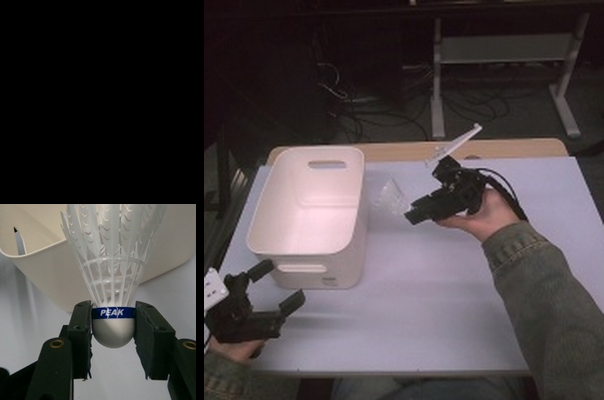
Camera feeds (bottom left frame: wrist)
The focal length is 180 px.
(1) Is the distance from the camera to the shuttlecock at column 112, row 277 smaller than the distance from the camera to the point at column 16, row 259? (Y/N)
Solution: Y.
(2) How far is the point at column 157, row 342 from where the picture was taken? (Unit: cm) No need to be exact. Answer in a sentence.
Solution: From the viewpoint of this photo, the point at column 157, row 342 is 7 centimetres away.
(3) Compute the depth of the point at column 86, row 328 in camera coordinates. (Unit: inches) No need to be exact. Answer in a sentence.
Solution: The range from the camera to the point at column 86, row 328 is 3 inches.
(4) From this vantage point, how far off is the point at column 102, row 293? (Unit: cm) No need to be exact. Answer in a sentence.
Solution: The depth of the point at column 102, row 293 is 9 centimetres.
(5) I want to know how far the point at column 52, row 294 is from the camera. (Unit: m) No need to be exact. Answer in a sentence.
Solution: The point at column 52, row 294 has a depth from the camera of 0.24 metres.
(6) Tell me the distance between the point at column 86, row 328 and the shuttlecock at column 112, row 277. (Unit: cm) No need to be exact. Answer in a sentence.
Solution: The vector from the point at column 86, row 328 to the shuttlecock at column 112, row 277 has a length of 3 centimetres.
